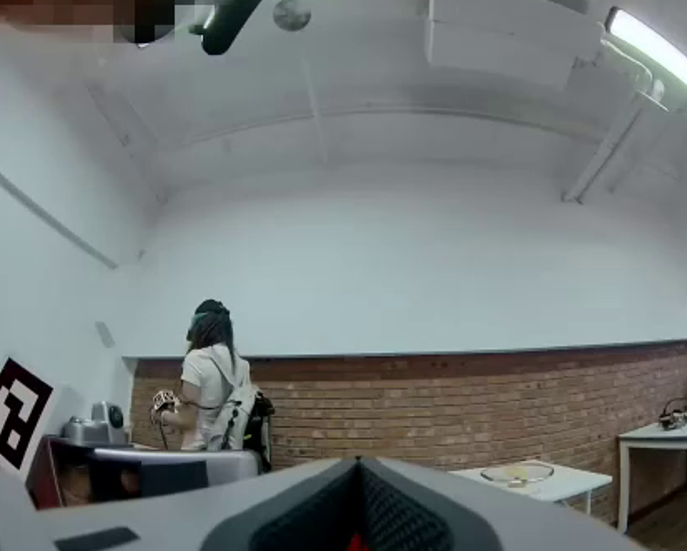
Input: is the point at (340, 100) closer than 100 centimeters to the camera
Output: nope
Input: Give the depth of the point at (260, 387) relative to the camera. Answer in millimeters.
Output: That's 1534 millimeters.
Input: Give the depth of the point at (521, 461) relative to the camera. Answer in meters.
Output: Around 1.067 meters.
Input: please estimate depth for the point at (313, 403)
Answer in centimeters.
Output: It's roughly 143.9 centimeters from the lens.
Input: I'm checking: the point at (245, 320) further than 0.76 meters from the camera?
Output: yep
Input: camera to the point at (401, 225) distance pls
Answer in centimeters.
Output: Its depth is about 187.7 centimeters.
